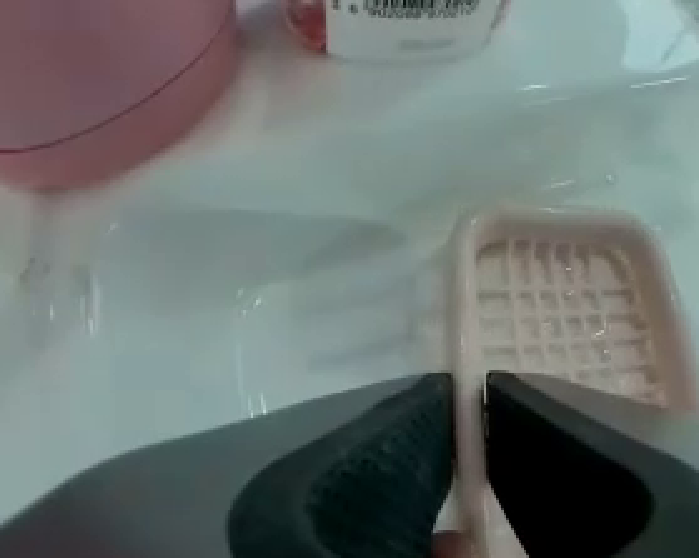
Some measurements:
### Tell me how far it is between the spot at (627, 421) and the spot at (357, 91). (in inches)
4.2 in

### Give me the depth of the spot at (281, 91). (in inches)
3.8 in

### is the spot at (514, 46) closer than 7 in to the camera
yes

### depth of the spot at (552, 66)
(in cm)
9.8 cm

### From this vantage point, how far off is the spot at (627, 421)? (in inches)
2.8 in

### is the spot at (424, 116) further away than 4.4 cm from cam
yes

